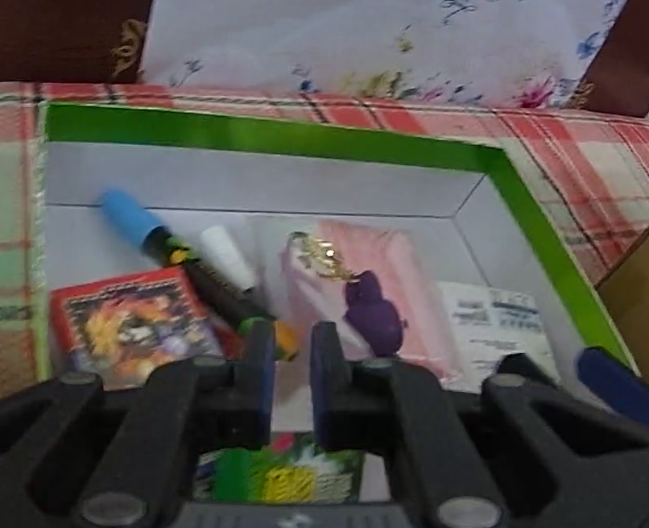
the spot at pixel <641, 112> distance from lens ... 72.7 cm
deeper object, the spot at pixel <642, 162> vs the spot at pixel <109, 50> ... the spot at pixel <642, 162>
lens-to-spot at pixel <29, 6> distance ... 30.7 cm
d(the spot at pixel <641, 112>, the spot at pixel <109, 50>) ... 69.2 cm
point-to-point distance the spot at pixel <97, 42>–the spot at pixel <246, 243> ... 16.9 cm
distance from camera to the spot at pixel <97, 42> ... 34.6 cm
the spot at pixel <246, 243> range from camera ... 31.6 cm
